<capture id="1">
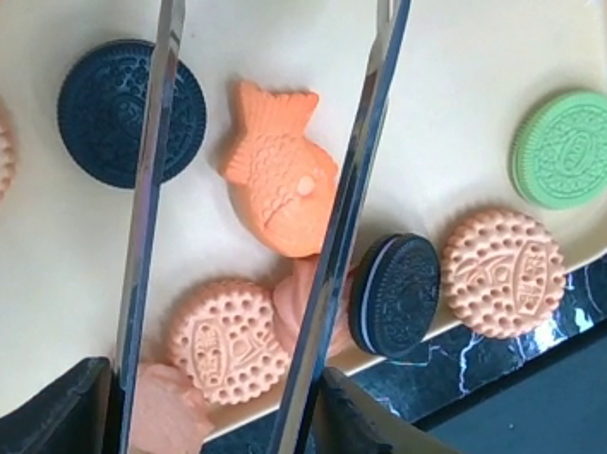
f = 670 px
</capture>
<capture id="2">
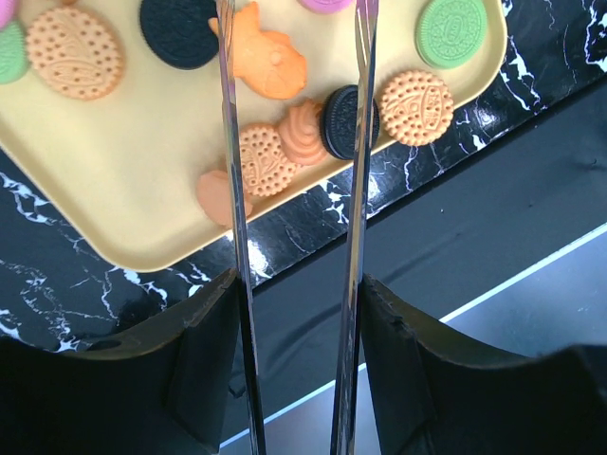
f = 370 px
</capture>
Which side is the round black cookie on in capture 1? right
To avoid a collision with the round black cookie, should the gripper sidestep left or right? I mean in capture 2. right
